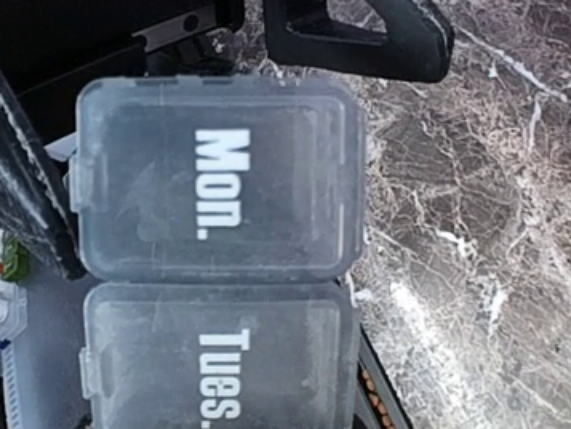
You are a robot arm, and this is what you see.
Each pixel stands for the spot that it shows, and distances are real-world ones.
The distance separating point x=405, y=212 and point x=58, y=44 is roughly 269 millimeters.
Of point x=282, y=242 and point x=400, y=391, nearest the camera position is point x=282, y=242.
Of the two, point x=267, y=143 and point x=512, y=68, the one nearest the camera is point x=267, y=143.
The range from the camera to point x=485, y=237 is 320 millimeters.
Measured point to point, point x=400, y=391 and point x=512, y=68 are 218 millimeters apart.
Depth comparison of point x=58, y=44 and point x=405, y=212: the farther is point x=405, y=212.
